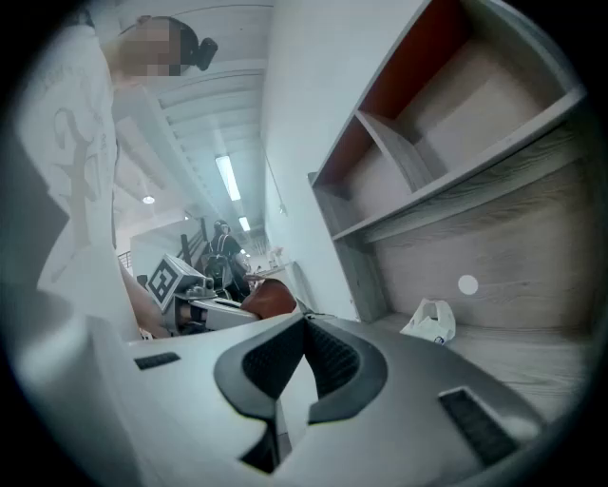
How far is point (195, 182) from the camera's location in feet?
6.80

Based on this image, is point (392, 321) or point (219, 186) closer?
point (392, 321)

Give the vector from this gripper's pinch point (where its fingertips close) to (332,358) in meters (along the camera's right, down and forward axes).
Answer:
(0.024, 0.017, -0.035)

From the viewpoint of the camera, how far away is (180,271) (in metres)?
0.17

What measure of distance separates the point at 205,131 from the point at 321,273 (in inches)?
90.09

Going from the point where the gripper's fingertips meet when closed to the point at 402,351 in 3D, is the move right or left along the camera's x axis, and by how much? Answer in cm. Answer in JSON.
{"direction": "right", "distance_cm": 5.3}

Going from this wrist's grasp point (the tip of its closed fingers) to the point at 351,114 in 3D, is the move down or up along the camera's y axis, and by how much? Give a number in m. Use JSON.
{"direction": "up", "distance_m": 0.326}

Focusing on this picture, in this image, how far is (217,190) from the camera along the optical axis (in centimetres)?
257.3

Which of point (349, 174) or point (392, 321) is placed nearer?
point (392, 321)

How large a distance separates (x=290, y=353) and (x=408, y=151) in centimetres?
39.7

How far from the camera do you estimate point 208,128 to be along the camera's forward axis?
141.1 cm

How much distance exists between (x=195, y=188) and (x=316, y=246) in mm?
2634

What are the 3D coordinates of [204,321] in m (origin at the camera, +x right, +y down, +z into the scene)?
(-0.141, 0.114, 0.162)

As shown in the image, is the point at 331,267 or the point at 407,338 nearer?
the point at 407,338

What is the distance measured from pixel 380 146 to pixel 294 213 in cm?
108.5

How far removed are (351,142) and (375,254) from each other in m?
0.38

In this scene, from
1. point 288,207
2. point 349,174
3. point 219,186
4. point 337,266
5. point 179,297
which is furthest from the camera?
point 219,186

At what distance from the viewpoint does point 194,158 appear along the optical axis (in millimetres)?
1727

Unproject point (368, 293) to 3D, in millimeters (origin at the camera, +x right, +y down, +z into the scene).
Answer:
(235, 196, 493)

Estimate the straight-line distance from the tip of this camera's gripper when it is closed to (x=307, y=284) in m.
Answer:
1.50

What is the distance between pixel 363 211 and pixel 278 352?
50.7 centimetres

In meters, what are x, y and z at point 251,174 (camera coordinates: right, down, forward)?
(-1.037, -1.283, 2.542)

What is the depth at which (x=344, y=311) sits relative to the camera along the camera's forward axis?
2.896 ft

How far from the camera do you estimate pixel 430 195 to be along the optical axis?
207 mm

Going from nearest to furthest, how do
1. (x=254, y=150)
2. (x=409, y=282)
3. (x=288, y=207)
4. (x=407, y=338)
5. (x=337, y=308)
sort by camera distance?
(x=407, y=338) → (x=409, y=282) → (x=337, y=308) → (x=288, y=207) → (x=254, y=150)

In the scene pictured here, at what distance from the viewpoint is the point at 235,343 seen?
0.06 meters

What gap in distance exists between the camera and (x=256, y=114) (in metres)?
1.48
